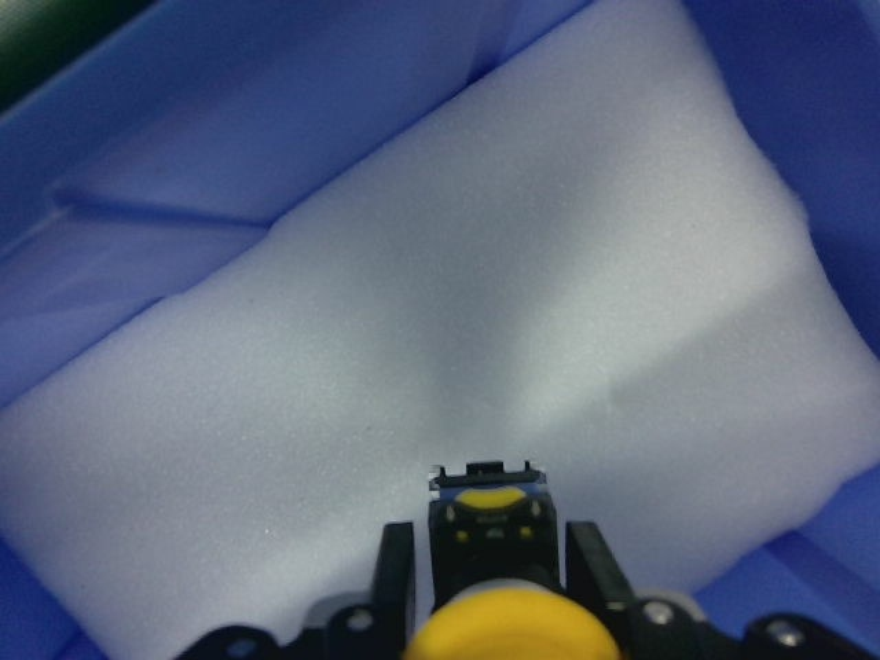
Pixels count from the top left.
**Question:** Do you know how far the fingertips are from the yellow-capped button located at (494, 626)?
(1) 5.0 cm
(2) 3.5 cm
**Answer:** (1)

